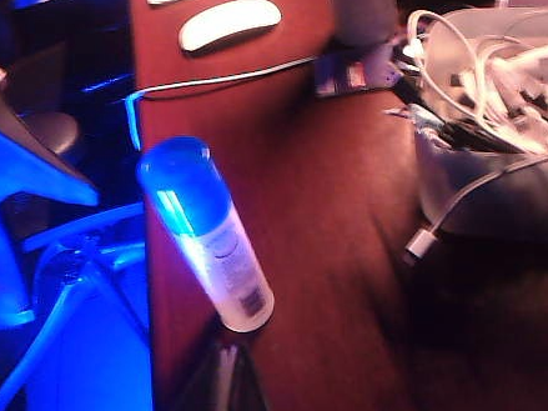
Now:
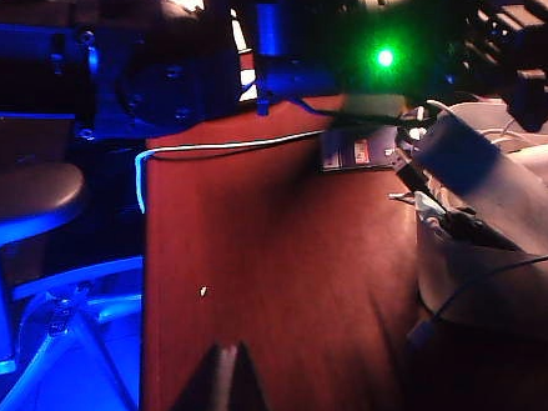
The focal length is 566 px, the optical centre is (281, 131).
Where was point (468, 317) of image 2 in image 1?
[471, 227]
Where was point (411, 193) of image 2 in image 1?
[406, 107]
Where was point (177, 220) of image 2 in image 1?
hidden
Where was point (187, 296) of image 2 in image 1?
hidden
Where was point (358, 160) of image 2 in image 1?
[354, 83]
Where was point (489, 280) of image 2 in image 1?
[490, 187]
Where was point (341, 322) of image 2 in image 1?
[344, 243]
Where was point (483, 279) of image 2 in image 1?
[484, 186]
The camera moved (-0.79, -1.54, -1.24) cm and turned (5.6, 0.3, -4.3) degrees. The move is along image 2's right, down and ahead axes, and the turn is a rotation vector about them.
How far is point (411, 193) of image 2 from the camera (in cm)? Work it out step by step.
In image 1: (406, 107)
Lens distortion: small
Corrected for the turn = (406, 107) rotated by (-5.6, -0.3, 4.3) degrees = (402, 172)
Disparity in y = 172 - 193 = -21 px
Pixels from centre = 172 - 131 = 41 px
Depth = (focal length × move down - pixels from centre × move ahead) / disparity = (566 × (-1.54) - 41 × (-1.24)) / (-21) = (-871.64 - (-50.84)) / (-21) = -820.8 / (-21) = 39.1 cm
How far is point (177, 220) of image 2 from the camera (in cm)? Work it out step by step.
In image 1: hidden, so can't triangulate
Depth by eye ≈ 52.4 cm
